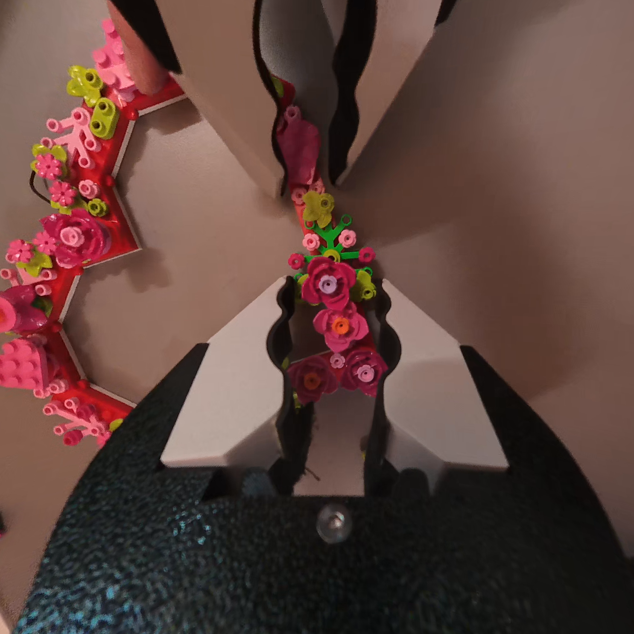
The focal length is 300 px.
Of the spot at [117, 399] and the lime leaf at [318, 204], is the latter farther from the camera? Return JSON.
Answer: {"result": false}
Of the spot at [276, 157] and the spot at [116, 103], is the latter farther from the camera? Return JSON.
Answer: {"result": true}
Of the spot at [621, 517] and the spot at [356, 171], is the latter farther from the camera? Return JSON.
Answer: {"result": false}
